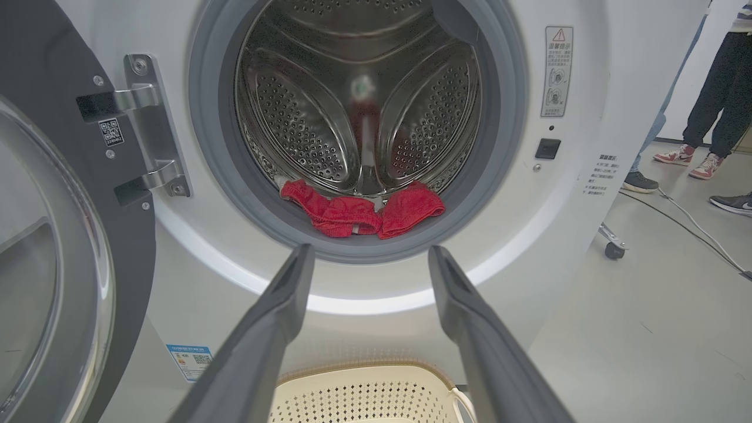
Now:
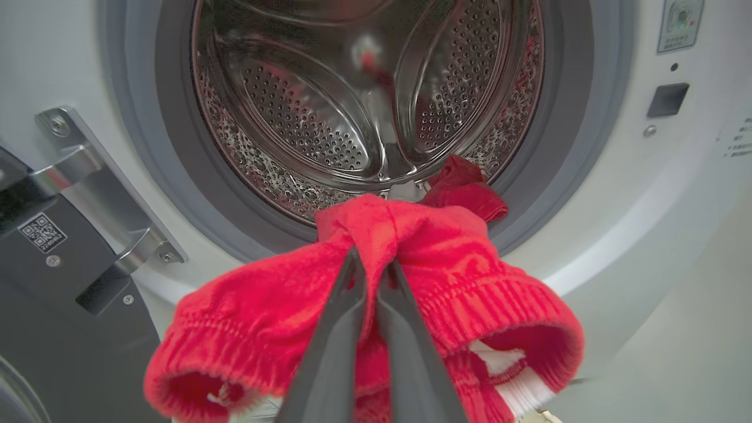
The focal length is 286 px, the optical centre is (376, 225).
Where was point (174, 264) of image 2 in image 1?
[180, 197]
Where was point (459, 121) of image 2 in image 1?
[427, 159]
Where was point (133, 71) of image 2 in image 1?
[212, 46]
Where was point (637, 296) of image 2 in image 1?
[532, 300]
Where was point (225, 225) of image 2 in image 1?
[235, 174]
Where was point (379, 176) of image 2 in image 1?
[353, 191]
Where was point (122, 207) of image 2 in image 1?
[158, 139]
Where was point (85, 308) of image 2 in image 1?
[117, 198]
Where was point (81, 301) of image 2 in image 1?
[116, 192]
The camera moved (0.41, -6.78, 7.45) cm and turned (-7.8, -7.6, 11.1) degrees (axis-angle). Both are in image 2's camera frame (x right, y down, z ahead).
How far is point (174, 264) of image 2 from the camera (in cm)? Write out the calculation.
Same point in image 1: (180, 197)
Lens distortion: small
Corrected for the turn = (180, 197) rotated by (7.8, 7.6, -11.1) degrees = (224, 194)
Parallax in y = 194 - 264 = -70 px
Pixels from centre = 194 - 225 = -31 px
Depth = (focal length * move down - pixels from centre * move ahead) / parallax = (286 * (-6.78) - (-31) * 7.45) / (-70) = (-1939.08 - (-230.95)) / (-70) = -1708.13 / (-70) = 24.4 cm
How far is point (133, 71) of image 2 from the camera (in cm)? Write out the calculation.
Same point in image 1: (212, 46)
Lens distortion: too large to triangulate
Depth ≈ 16.0 cm
